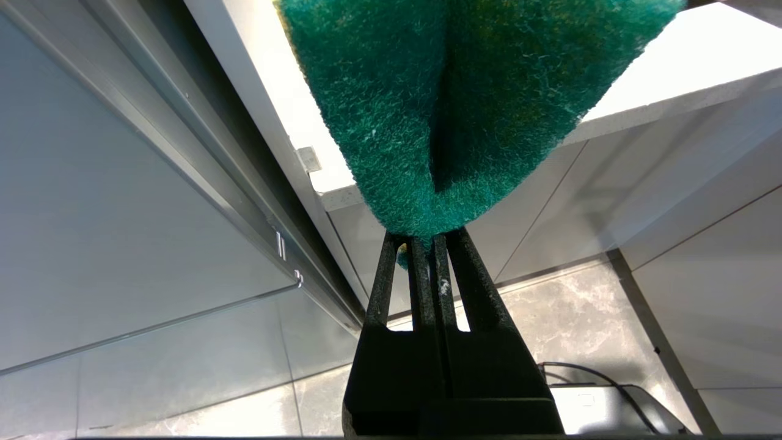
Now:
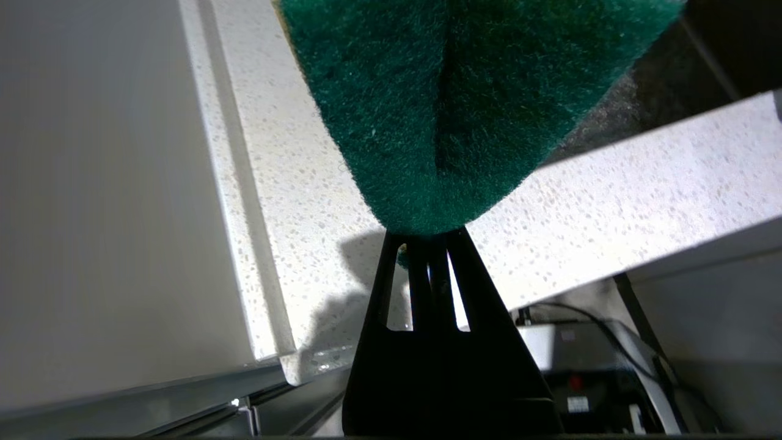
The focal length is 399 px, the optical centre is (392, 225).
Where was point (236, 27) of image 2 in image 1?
out of view
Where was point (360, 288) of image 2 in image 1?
hidden
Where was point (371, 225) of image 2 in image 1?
hidden
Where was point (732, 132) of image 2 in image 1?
[667, 33]
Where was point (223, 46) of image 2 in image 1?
out of view
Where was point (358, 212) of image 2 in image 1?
hidden
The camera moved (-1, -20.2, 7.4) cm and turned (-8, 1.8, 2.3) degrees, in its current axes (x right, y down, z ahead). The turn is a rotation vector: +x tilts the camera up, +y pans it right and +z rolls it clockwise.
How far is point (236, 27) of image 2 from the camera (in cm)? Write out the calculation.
In image 1: out of view, so can't triangulate
Estimated depth ≈ 38.7 cm
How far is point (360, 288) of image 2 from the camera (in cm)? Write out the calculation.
In image 1: hidden, so can't triangulate
Estimated depth ≈ 30.8 cm
